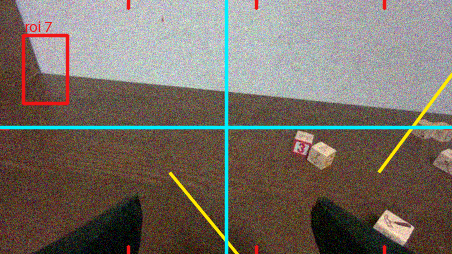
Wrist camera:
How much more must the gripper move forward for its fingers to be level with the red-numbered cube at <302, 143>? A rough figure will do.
27 centimetres
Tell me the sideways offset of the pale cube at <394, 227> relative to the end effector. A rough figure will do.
19 centimetres right
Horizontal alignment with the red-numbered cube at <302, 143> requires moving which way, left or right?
right
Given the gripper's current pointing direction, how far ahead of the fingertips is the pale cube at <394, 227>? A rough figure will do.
11 centimetres
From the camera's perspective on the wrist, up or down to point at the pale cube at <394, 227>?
down
